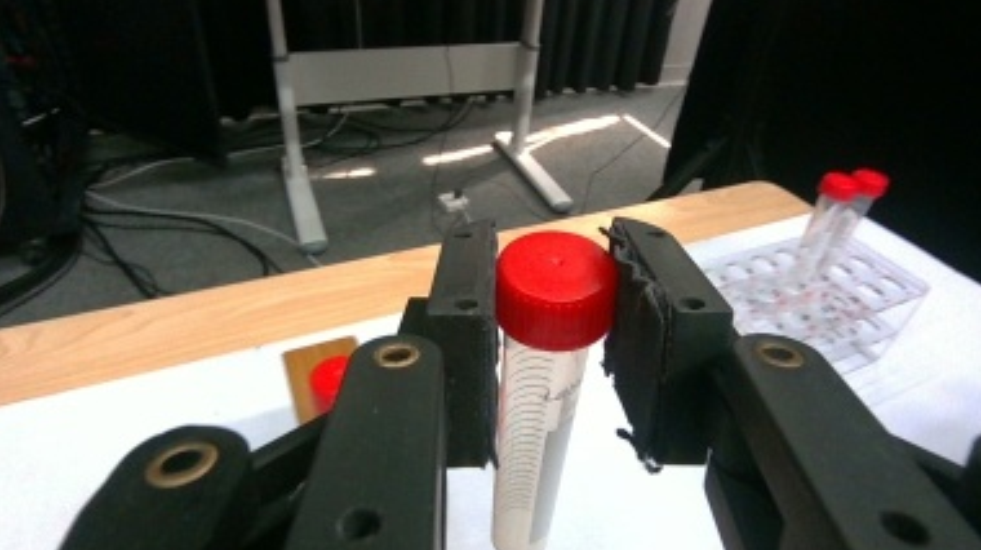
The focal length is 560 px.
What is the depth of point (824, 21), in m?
1.262
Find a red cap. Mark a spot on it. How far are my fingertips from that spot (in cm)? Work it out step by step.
Where the fingertips would meet: at (548, 286), depth ≈ 11.4 cm
Red cap: at (551, 290), depth ≈ 8.1 cm
Ahead = object depth − fingertip depth = 8.1 − 11.4 = -3.3 cm
Right of the fingertips ≈ -0.2 cm
Down from the fingertips ≈ -0.1 cm
Total distance = √(ahead² + right² + down²) = √((-3.3)² + (-0.2)² + (-0.1)²) = 3.3 cm
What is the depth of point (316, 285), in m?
0.459
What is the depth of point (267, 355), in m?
0.369
